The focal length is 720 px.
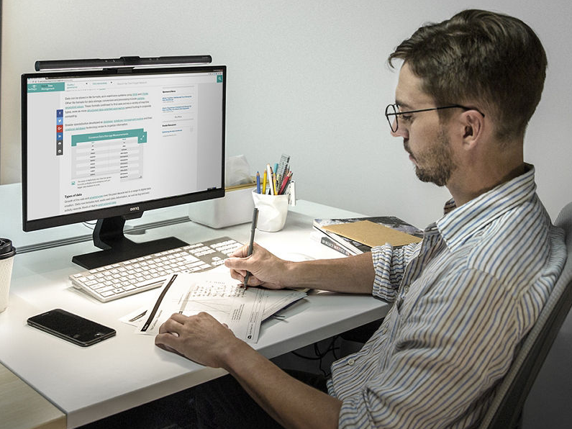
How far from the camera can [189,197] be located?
1.87 metres

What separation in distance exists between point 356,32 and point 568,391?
127 centimetres

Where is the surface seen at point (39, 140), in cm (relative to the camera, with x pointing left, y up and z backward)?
(53, 16, -152)

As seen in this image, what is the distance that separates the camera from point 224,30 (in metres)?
2.85

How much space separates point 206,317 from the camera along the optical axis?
4.22 feet

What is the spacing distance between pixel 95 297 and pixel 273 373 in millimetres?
459

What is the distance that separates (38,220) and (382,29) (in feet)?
4.20

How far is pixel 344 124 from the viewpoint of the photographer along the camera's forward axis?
2.48 m

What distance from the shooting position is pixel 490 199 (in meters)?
1.19

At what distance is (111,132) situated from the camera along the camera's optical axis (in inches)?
64.4

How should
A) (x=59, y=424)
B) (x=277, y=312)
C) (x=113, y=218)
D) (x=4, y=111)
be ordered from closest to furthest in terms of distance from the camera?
(x=59, y=424)
(x=277, y=312)
(x=113, y=218)
(x=4, y=111)

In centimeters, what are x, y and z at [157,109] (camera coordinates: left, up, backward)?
(31, 25, -172)

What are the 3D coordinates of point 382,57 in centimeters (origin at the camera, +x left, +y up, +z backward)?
(-31, 50, -232)

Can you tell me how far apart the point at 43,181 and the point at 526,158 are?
128 centimetres

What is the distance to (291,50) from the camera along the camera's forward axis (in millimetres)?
2613

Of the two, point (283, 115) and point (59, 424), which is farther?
point (283, 115)

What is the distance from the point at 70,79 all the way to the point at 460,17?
82 centimetres

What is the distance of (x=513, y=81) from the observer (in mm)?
1167

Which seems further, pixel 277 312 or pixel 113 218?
pixel 113 218

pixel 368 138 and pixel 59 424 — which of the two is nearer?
pixel 59 424

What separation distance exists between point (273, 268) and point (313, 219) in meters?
0.64

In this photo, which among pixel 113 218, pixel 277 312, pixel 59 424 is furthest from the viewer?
pixel 113 218

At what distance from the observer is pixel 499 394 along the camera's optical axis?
1.02 metres
